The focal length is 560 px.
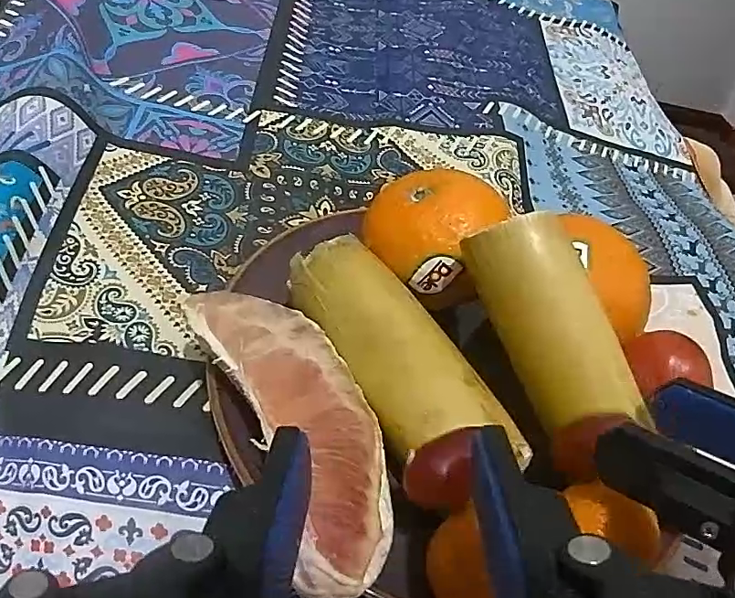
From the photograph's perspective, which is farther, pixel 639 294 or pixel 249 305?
pixel 639 294

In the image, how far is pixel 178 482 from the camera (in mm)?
164

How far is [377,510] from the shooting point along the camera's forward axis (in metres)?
0.139

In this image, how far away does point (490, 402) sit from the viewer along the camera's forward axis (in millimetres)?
167

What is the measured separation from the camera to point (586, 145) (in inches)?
14.61

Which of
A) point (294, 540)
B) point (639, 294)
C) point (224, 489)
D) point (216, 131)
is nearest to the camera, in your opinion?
point (294, 540)

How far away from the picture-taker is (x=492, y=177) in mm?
309

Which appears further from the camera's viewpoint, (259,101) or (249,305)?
(259,101)

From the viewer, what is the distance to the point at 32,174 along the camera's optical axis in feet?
0.680

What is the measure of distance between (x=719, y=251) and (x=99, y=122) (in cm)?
37.4

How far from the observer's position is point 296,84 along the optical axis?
1.084 ft

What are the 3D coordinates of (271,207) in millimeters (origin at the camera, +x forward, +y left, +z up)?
(265, 46, 44)

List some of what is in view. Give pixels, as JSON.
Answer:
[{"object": "pink pomelo wedge", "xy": [320, 424]}]

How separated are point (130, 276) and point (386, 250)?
0.103 meters

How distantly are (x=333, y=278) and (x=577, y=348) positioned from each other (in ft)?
0.277

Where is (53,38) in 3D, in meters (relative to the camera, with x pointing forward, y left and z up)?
(0.253, 0.176, 0.143)

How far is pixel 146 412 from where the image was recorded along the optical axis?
17.6 cm

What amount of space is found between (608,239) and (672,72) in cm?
188.4
